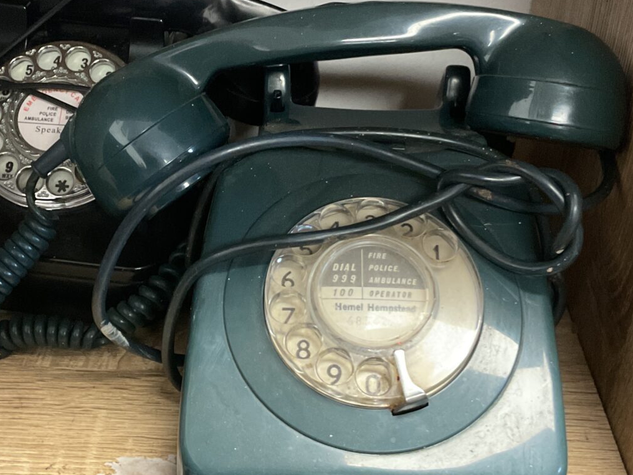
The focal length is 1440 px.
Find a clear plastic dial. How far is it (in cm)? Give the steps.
Position in the image: (374, 305)
Edges: (264, 305), (481, 305)
Span in pixels = 481 − 264 = 217 px
Actual span ≈ 8.0 cm
Distance from the camera = focal length × actual span ÷ span in pixels = 1440 × 8.0 ÷ 217 = 53.1 cm
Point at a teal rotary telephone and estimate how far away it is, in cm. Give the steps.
Position in the image: (348, 272)
Edges: (34, 167), (552, 341)
Span in pixels = √((552 − 34)² + (341 − 167)²) = 546 px
Actual span ≈ 20.2 cm
Distance from the camera = focal length × actual span ÷ span in pixels = 1440 × 20.2 ÷ 546 = 53.3 cm
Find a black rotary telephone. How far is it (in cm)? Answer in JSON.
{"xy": [29, 102], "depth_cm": 62.7}
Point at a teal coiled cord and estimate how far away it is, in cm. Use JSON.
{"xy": [48, 325], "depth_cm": 59.4}
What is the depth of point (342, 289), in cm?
53.3
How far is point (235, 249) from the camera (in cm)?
52.8
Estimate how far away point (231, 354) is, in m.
0.524
